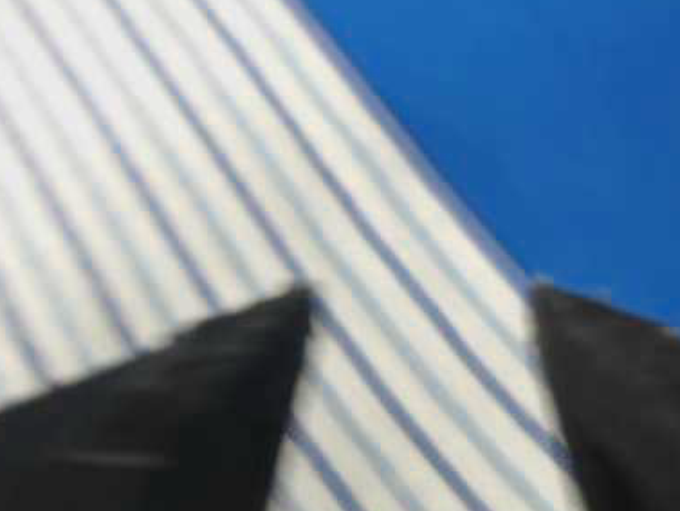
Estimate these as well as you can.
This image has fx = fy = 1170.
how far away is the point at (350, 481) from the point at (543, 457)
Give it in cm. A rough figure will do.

5cm

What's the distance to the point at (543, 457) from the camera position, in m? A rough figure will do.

0.33m

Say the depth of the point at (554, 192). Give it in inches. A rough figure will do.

15in

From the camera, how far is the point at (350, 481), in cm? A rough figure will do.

33cm

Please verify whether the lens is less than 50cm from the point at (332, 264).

yes

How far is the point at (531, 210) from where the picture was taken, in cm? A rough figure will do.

37cm

